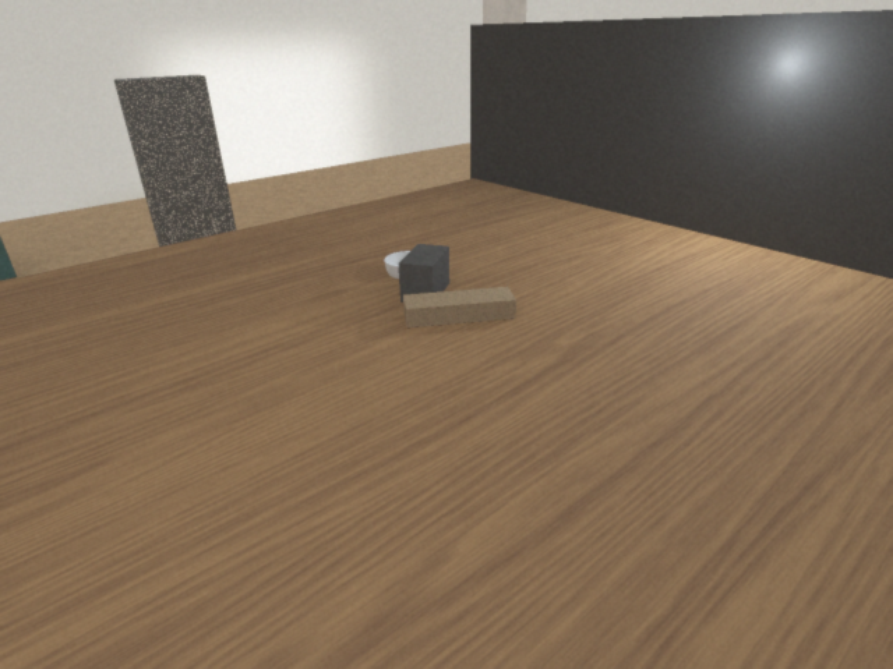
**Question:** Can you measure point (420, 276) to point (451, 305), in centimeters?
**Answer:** 8

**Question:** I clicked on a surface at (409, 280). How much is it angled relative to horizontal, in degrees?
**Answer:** 90

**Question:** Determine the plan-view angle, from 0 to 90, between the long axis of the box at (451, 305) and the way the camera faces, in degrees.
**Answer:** 82

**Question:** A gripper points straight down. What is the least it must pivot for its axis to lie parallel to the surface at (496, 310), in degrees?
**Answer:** 0

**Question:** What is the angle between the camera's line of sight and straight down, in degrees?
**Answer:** 62

